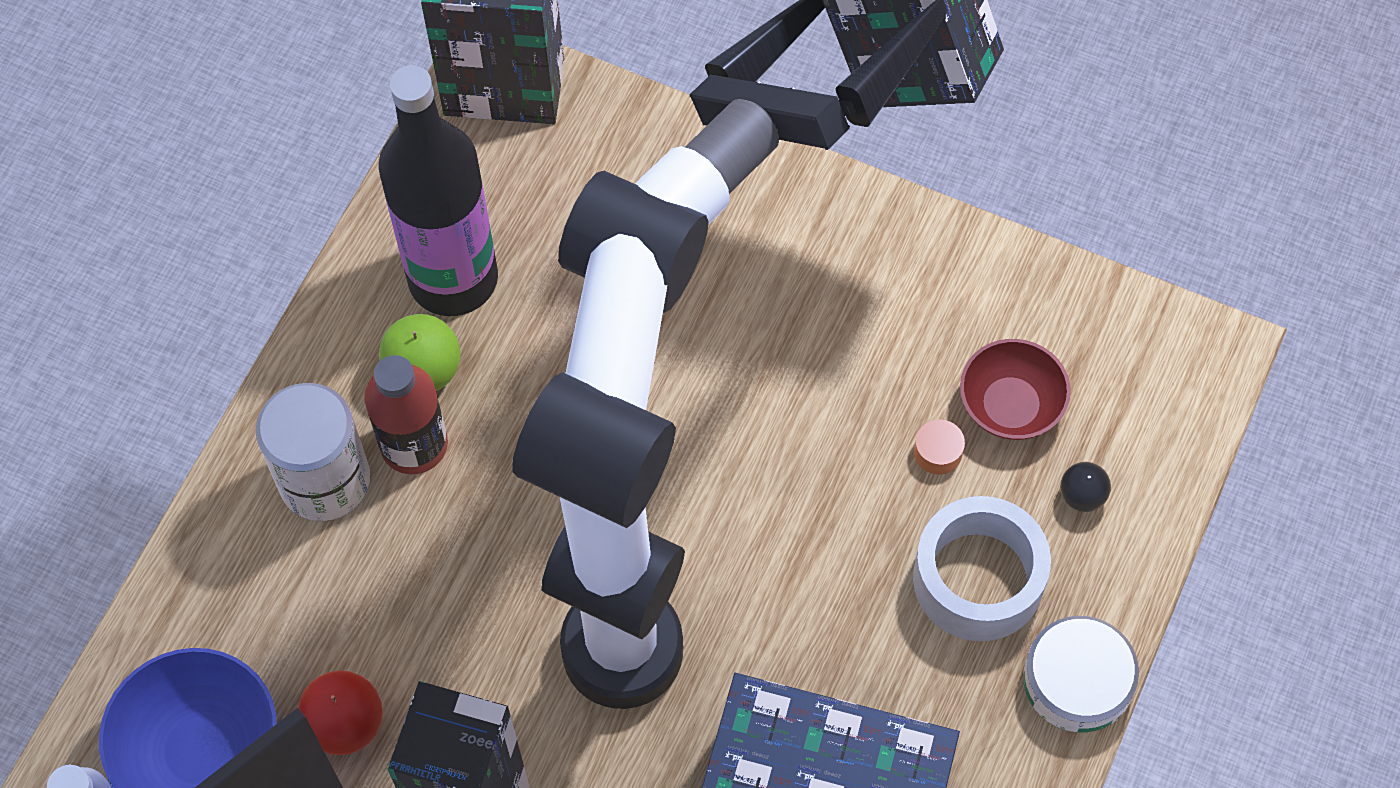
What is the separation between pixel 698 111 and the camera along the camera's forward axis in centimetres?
173.5

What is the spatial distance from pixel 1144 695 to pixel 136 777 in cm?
135.5

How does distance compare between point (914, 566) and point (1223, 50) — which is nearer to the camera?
point (914, 566)

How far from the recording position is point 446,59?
200.2 centimetres

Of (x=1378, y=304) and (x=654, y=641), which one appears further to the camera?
(x=1378, y=304)

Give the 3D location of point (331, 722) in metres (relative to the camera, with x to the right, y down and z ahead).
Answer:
(-0.275, 0.245, 1.802)

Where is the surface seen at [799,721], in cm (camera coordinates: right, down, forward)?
(7.2, 23.8, 175.8)

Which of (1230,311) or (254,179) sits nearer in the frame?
(1230,311)

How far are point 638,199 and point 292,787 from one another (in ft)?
1.465

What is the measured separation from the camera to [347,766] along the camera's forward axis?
6.053ft

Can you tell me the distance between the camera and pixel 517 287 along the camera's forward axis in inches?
79.36

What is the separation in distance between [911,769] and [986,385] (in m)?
0.367

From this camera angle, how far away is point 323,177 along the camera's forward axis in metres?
3.096

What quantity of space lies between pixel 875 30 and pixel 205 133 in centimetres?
156.3

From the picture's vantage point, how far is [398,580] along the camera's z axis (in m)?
1.908

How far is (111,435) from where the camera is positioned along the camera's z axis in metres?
2.947

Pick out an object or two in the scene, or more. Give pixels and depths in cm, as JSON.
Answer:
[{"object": "bottle", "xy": [406, 416], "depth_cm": 185.7}]

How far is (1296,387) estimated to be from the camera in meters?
2.961
